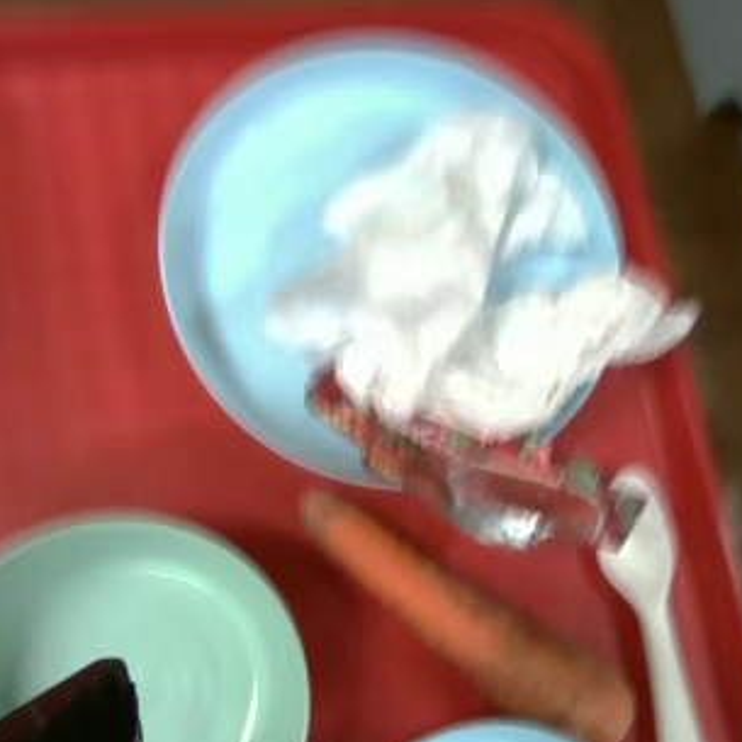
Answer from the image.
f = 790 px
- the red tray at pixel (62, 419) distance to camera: 11.5 inches
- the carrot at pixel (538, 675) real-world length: 5.3 inches
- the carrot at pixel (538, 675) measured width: 1.0 inches
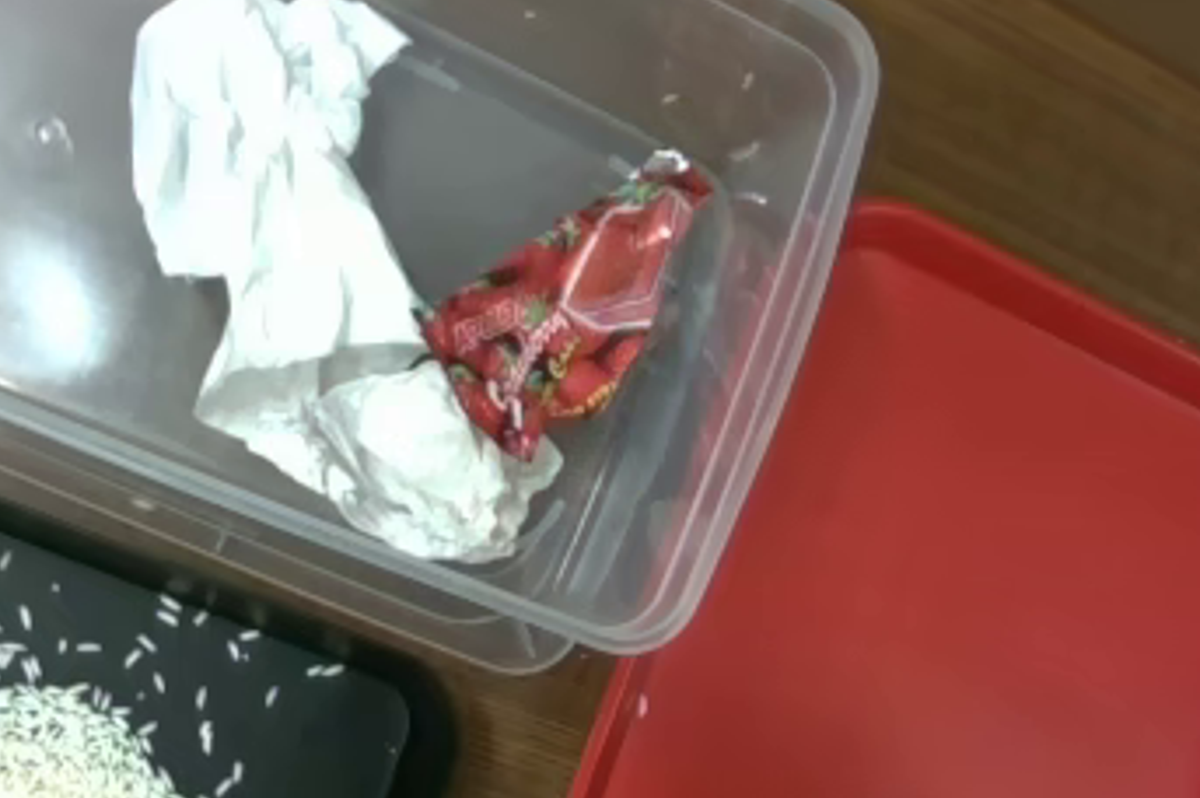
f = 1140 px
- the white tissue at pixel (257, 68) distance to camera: 13.2 inches
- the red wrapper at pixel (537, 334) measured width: 2.0 inches
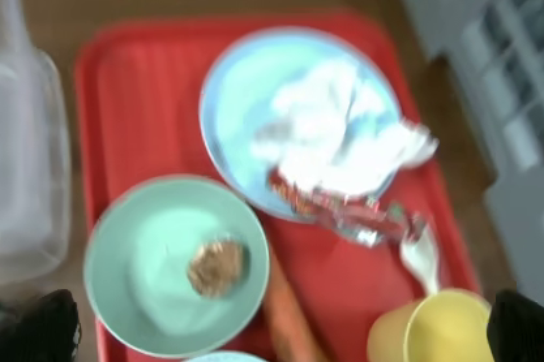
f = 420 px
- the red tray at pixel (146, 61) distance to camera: 15.1 inches
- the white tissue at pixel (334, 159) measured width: 4.7 inches
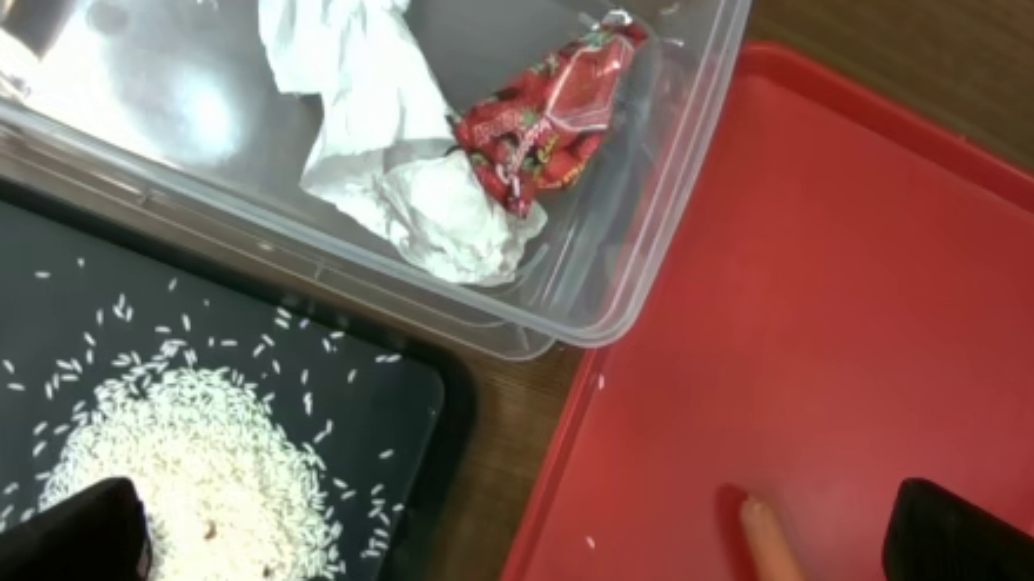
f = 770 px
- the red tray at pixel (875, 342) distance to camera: 16.3 inches
